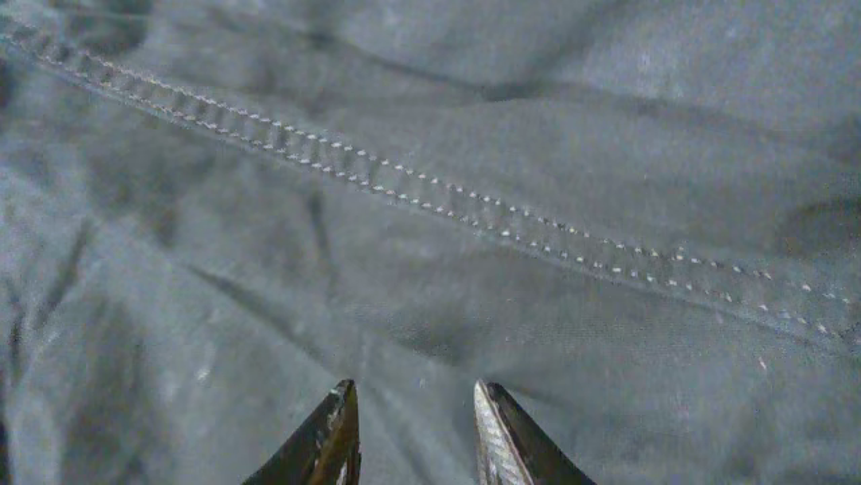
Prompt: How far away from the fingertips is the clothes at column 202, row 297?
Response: It measures 0.104 m.

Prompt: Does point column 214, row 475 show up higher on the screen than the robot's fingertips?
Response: No.

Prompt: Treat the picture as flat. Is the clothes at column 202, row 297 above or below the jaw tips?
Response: In the picture, the clothes at column 202, row 297 is above the jaw tips.

